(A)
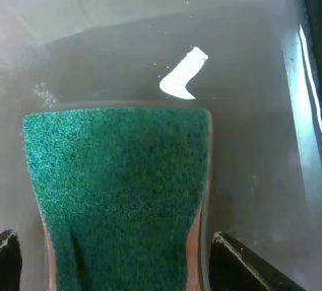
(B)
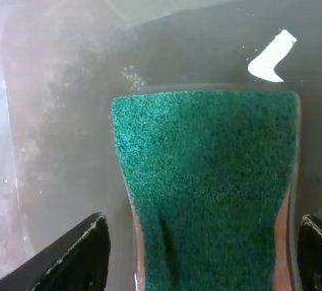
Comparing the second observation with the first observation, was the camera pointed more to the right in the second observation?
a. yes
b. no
b.
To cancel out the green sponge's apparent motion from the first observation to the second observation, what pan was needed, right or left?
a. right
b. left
a.
